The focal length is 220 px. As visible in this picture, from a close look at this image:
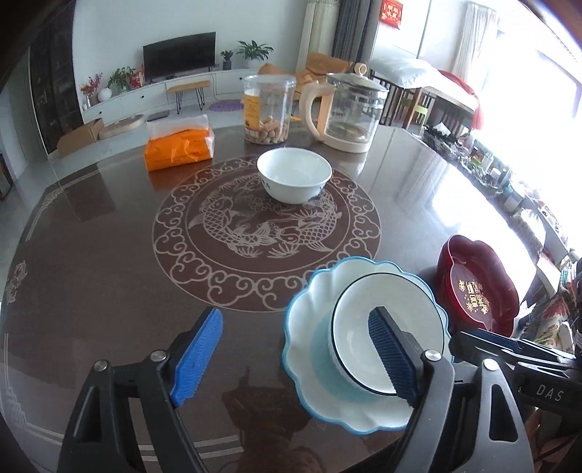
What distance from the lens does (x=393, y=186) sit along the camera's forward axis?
429mm

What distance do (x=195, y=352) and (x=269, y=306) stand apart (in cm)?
16.4

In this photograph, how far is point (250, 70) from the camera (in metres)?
1.957

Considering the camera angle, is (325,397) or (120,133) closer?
(325,397)

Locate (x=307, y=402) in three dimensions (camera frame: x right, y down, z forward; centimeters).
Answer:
(1.0, 11.4, 14.1)

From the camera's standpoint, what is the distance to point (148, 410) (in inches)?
1.71

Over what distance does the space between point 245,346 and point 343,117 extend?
0.488 meters

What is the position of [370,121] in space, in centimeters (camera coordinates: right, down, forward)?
(18.0, -30.4, 44.5)

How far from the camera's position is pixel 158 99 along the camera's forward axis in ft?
5.772

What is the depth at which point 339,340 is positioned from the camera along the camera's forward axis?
16.3 centimetres

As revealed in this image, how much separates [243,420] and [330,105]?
0.563 m

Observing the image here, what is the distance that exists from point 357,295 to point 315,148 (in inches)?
15.77

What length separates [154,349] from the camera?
0.622 feet

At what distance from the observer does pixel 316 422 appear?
0.169m

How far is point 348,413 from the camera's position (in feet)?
0.459

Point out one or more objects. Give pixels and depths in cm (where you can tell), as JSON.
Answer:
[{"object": "glass kettle", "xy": [349, 111]}, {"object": "brown round table", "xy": [91, 276]}, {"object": "red flower-shaped tray", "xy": [476, 287], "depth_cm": 26.3}, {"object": "orange tissue pack", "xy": [178, 145], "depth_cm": 36.3}, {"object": "blue-edged scalloped plate", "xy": [309, 327], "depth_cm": 21.6}]

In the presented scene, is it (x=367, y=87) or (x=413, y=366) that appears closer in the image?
(x=413, y=366)

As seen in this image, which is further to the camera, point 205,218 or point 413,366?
point 205,218
